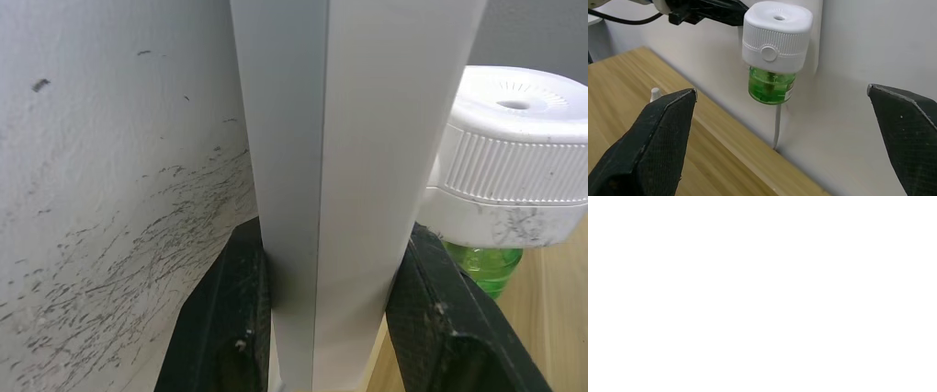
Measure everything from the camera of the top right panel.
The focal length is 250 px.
The true width of the green liquid bottle at (772,85) is 41 millimetres.
From the viewpoint of this photo, the mosquito repellent heater at (777,38) is 195 millimetres away.
